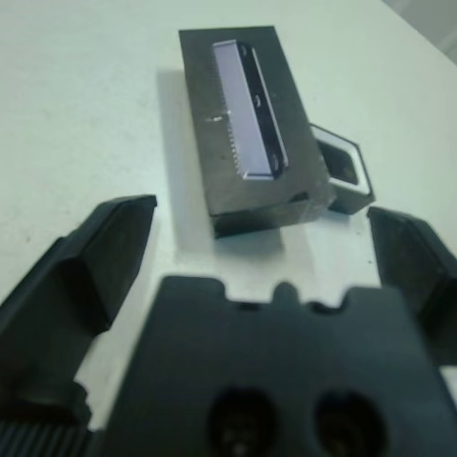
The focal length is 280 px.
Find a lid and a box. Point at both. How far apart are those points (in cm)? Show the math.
Lid: pixel (247, 125), depth ≈ 13.2 cm
Box: pixel (346, 171), depth ≈ 17.8 cm
Difference in the image plane ≈ 6.2 cm
Depth difference = 17.8 - 13.2 = 4.6 cm
Distance = √(difference in the image plane² + depth difference²) = √(6.2² + 4.6²) = 7.7 cm
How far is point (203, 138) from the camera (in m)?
0.125
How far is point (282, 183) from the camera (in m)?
0.122
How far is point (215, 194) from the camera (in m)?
0.115
